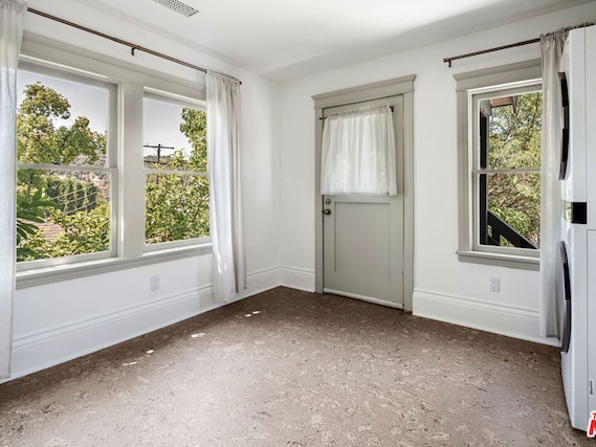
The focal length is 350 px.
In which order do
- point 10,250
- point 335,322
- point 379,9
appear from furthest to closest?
point 335,322, point 379,9, point 10,250

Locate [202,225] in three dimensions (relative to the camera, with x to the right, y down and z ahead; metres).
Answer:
(-1.00, 0.02, 3.66)

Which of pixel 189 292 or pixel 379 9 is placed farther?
pixel 189 292

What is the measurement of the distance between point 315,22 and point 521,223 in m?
2.44

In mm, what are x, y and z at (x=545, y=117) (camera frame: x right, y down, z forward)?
(1828, -782, 2552)

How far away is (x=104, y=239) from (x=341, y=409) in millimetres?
2280

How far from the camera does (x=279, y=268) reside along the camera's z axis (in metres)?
4.51

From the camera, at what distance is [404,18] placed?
110 inches

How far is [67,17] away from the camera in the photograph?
251cm

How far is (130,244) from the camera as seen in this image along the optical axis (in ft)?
9.71

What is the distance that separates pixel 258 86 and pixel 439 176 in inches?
91.5

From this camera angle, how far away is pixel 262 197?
13.9ft

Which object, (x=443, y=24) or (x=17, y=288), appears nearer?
(x=17, y=288)

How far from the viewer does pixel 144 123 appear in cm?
312

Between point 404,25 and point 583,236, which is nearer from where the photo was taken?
point 583,236

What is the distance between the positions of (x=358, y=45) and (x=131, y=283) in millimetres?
2985

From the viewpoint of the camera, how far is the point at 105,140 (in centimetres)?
288

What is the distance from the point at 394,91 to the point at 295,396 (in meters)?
2.90

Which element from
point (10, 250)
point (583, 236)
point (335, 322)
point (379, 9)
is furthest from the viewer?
point (335, 322)

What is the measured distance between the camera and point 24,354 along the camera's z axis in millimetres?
2351

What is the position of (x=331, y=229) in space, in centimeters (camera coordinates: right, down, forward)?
(39, 7, 404)

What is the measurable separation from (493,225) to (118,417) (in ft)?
10.4

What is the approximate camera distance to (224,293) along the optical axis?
3.53m
